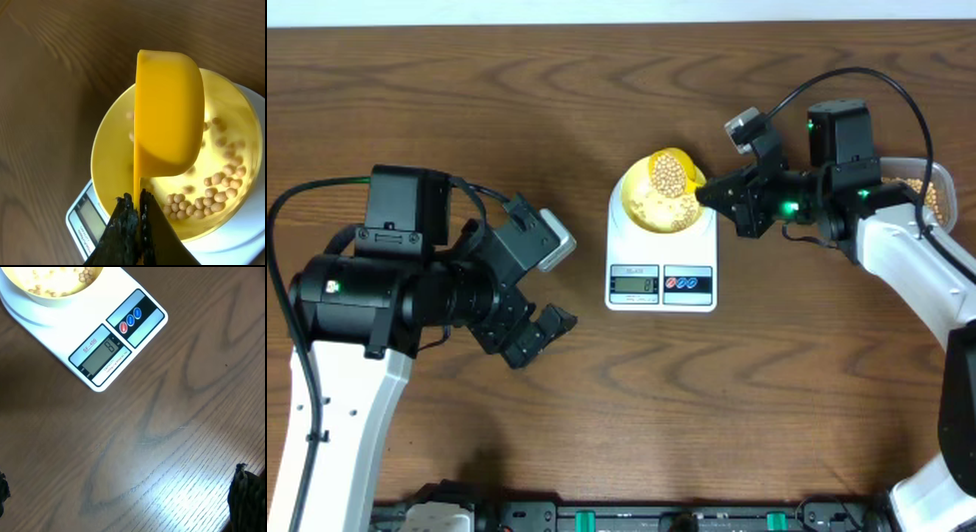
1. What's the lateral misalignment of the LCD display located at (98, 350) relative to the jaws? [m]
0.028 metres to the left
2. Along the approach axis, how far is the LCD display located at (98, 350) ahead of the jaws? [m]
0.240 metres
